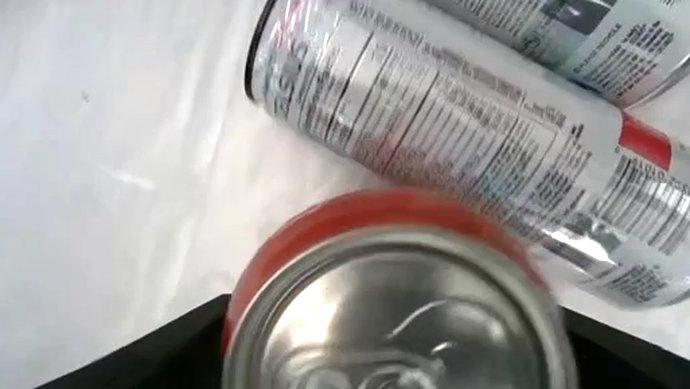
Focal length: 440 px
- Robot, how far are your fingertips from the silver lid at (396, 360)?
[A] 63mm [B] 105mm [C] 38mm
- [C] 38mm
